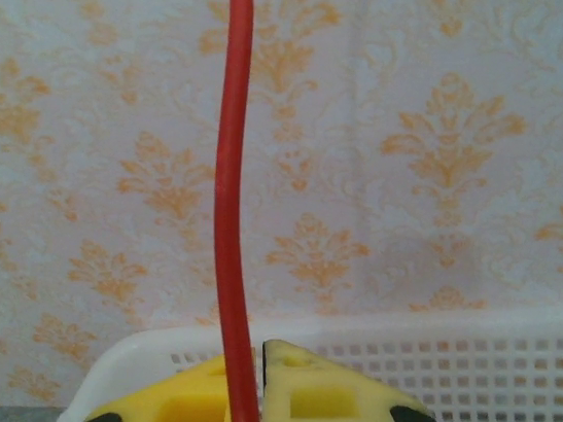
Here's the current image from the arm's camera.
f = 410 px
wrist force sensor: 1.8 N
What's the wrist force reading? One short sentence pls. The wrist force sensor reads 1.8 N.
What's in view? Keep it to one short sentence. A red cable, a white perforated plastic basket, yellow gripper jaws and a wall with an orange ornamental pattern.
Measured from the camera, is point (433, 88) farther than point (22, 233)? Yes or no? no
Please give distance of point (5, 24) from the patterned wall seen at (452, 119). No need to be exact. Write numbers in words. eight inches
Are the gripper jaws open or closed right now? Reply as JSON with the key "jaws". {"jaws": "closed"}
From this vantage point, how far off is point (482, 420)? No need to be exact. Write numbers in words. eleven inches
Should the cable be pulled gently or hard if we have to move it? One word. Gently
